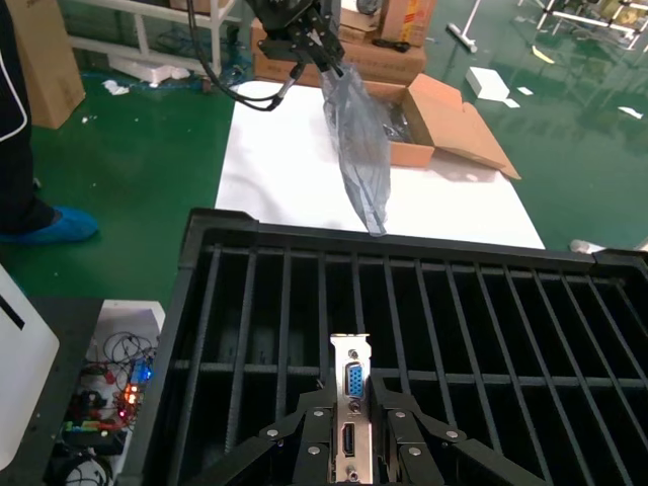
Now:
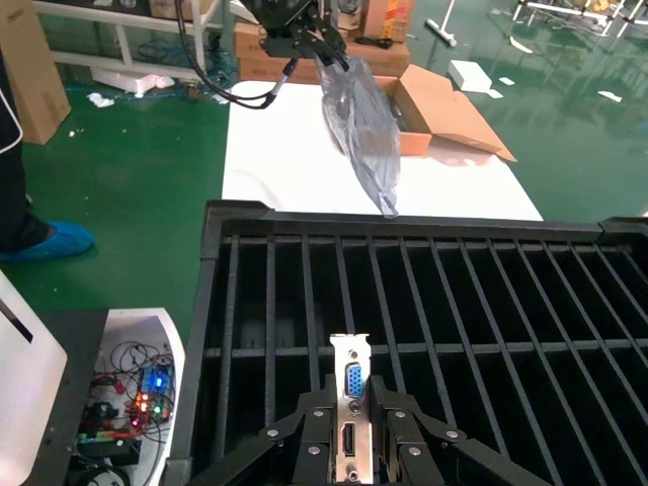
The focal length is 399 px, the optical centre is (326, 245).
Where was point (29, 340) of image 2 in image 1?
[21, 327]
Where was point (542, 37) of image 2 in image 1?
[565, 48]
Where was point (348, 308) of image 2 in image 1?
[324, 327]
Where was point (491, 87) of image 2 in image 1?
[508, 96]
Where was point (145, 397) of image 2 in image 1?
[134, 389]
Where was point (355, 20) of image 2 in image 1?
[374, 22]
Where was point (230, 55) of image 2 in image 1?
[247, 49]
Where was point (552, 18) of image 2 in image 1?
[577, 29]
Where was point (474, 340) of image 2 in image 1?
[449, 369]
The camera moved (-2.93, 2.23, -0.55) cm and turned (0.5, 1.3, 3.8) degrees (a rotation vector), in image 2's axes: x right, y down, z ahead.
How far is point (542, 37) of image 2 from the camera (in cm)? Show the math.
Same point in image 1: (565, 48)
Lens distortion: small
Corrected for the turn = (565, 48) rotated by (-0.5, -1.3, -3.8) degrees = (539, 40)
Parallax in x = 539 - 542 = -3 px, too small to triangulate
Depth by eye ≈ 366.3 cm
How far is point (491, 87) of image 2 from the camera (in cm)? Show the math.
Same point in image 1: (508, 96)
Lens distortion: small
Corrected for the turn = (508, 96) rotated by (-0.5, -1.3, -3.8) degrees = (487, 90)
Parallax in x = 487 - 491 = -4 px, too small to triangulate
Depth by eye ≈ 282.3 cm
